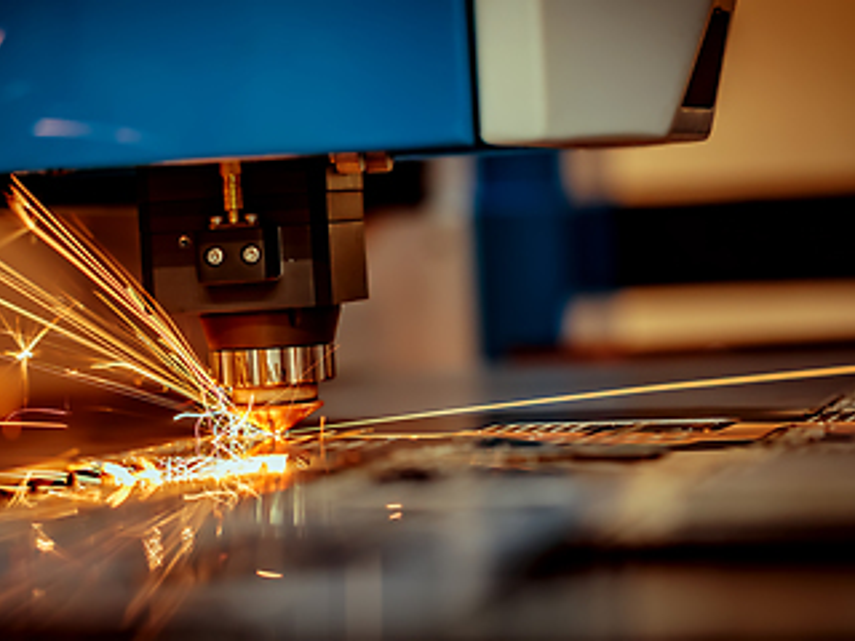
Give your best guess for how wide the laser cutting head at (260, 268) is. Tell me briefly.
Maybe 8.1 cm.
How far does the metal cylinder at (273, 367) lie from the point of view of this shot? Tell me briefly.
It's about 53.2 cm away.
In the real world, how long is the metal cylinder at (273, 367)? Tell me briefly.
Roughly 4.5 cm.
